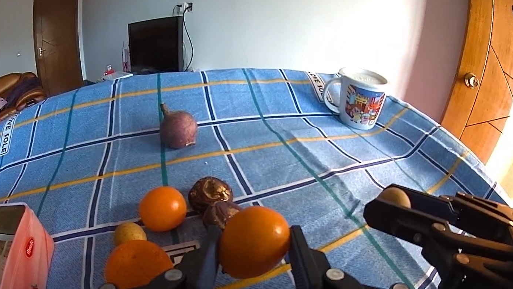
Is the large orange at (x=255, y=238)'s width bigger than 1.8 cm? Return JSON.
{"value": true}
